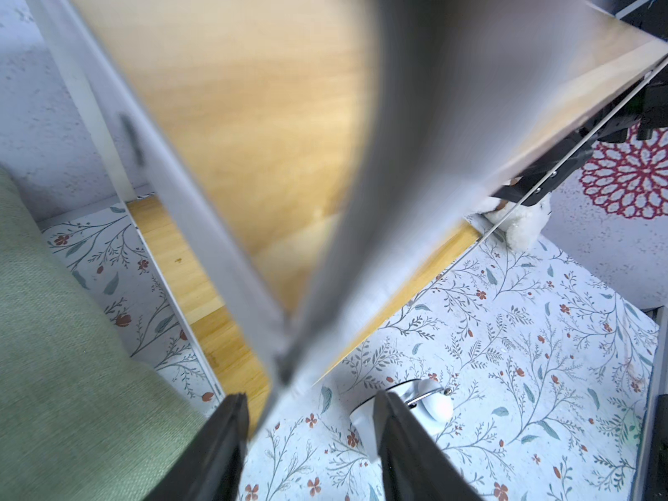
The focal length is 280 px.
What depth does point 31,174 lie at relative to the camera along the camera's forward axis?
0.336m

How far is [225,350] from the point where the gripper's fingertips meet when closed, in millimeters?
106

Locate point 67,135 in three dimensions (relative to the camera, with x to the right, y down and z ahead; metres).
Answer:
(-0.339, -0.137, 0.335)

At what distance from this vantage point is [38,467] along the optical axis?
0.153 meters

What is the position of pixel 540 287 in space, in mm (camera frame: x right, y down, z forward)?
(375, 63, 536)

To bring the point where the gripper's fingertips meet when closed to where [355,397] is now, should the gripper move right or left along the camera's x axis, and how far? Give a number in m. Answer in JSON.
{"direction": "right", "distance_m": 0.030}

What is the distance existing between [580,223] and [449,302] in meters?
0.415

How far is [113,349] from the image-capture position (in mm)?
218

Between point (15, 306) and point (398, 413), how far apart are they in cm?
28.4

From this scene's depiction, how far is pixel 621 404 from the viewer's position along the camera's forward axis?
447 millimetres

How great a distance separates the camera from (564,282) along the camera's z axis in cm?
56.2

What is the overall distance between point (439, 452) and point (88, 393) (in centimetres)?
23.2

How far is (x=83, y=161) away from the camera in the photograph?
1.203ft

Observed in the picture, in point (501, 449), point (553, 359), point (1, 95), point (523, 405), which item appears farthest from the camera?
point (553, 359)

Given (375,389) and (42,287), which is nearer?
(42,287)

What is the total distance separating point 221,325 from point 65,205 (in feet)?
1.293

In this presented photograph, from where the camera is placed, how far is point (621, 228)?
0.596 metres

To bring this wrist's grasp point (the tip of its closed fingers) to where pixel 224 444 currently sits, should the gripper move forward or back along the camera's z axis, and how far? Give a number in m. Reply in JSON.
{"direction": "back", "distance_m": 0.023}

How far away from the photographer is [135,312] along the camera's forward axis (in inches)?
12.96

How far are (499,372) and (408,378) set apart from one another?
0.480 feet

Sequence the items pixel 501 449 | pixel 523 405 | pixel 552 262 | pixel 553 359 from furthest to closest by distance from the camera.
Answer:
pixel 552 262
pixel 553 359
pixel 523 405
pixel 501 449

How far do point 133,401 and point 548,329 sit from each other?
1.901ft

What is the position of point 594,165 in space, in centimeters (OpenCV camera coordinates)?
(51.2, -15.7, 58.2)

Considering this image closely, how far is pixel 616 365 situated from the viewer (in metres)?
0.486

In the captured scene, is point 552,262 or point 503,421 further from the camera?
point 552,262

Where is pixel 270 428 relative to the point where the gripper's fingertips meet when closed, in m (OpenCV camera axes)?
(-0.064, 0.130, 0.205)

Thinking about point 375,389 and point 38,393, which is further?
point 375,389
